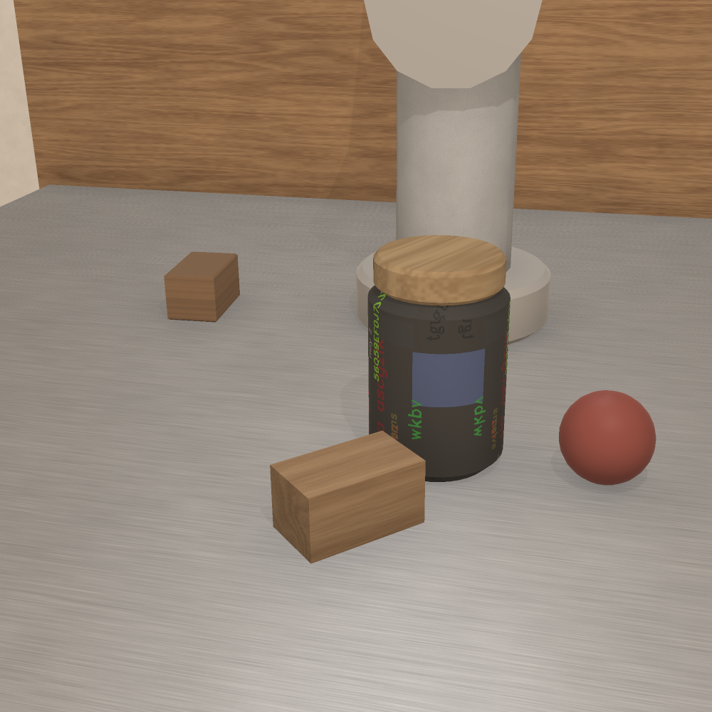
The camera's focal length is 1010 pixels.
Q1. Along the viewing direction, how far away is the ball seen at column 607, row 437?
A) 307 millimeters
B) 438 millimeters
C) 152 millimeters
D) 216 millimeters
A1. B

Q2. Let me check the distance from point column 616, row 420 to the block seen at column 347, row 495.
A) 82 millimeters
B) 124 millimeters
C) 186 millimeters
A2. B

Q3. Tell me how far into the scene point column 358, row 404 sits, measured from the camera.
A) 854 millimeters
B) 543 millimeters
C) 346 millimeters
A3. B

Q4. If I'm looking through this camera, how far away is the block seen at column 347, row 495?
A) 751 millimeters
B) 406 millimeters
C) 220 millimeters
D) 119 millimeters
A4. B

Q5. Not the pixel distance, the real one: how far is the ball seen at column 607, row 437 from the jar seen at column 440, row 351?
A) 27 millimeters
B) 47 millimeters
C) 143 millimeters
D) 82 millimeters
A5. D

